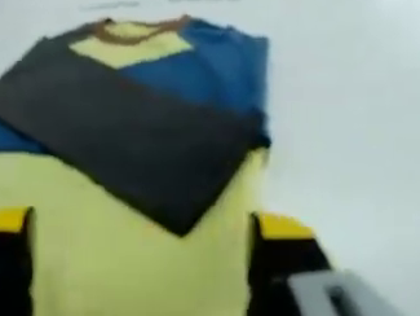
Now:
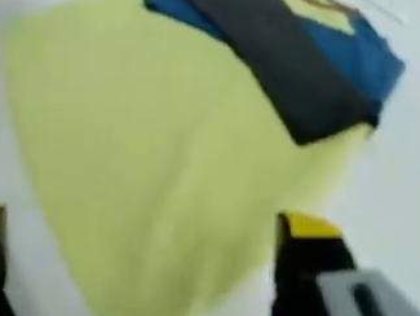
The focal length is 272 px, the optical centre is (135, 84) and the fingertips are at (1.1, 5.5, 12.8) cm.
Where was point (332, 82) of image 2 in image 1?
[189, 127]
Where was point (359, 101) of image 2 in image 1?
[234, 127]
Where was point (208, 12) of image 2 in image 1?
[21, 127]
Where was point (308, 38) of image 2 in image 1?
[141, 87]
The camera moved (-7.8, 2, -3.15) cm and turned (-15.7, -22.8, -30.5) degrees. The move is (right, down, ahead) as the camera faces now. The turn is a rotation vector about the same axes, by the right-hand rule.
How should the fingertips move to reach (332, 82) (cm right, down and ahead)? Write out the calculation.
Match in image 1: (189, 127)
Lens distortion: too large to triangulate
Estimated depth ≈ 19.8 cm
Right of the camera ≈ 17.7 cm
Down from the camera ≈ -0.2 cm
Offset = (right, down, depth) - fingertips = (17.7, -0.2, 19.8) - (1.1, 5.5, 12.8) = (16.6, -5.7, 7.0) cm
Between the fingers? no
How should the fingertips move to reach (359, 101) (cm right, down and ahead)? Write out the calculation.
Match in image 1: (234, 127)
Lens distortion: large, but it has little effect on this depth
Corrected for the turn = (234, 127) rotated by (15.7, 22.8, 30.5) degrees = (347, 142)
Parallax in y = 142 - 101 = 41 px
Pixels from centre = 142 - 84 = 58 px
Depth = (focal length * move down - pixels from centre * move ahead) / parallax = (272 * 2 - 58 * (-3.15)) / 41 = (544 - (-182.7)) / 41 = 726.7 / 41 = 17.7 cm
Right of the camera ≈ 19.5 cm
Down from the camera ≈ 1.5 cm
Offset = (right, down, depth) - fingertips = (19.5, 1.5, 17.7) - (1.1, 5.5, 12.8) = (18.4, -4.0, 4.9) cm
Between the fingers? no
